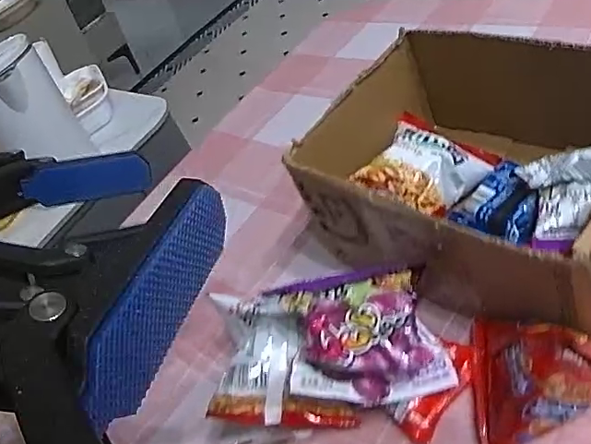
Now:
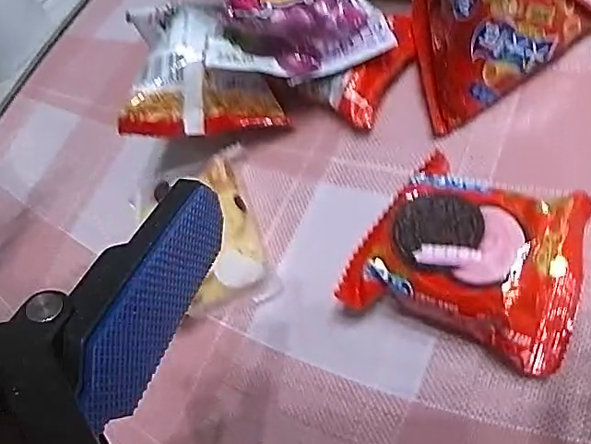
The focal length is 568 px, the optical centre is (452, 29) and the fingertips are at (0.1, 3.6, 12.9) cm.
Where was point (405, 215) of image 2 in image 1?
out of view
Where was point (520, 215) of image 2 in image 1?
out of view
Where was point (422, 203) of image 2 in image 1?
out of view
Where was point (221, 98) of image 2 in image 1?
[299, 401]
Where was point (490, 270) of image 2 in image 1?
out of view
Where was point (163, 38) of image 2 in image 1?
[246, 334]
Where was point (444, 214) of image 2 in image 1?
out of view
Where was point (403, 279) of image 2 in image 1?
out of view
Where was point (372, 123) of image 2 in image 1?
[428, 438]
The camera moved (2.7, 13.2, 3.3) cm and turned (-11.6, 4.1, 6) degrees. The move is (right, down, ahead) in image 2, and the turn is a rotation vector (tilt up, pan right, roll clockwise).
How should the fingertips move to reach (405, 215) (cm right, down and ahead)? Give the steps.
Same point in image 1: out of view, so can't triangulate
Estimated depth ≈ 19.3 cm
Right of the camera ≈ -1.7 cm
Down from the camera ≈ 6.6 cm
Offset = (right, down, depth) − fingertips = (-1.7, 6.6, 19.3) − (0.1, 3.6, 12.9) = (-1.8, 3.0, 6.4) cm
Would closing now pinch that exact spot? no
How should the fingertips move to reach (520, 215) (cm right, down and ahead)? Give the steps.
Same point in image 1: out of view, so can't triangulate
Estimated depth ≈ 18.9 cm
Right of the camera ≈ 2.4 cm
Down from the camera ≈ 6.4 cm
Offset = (right, down, depth) − fingertips = (2.4, 6.4, 18.9) − (0.1, 3.6, 12.9) = (2.3, 2.8, 6.0) cm
Would closing now pinch that exact spot? no
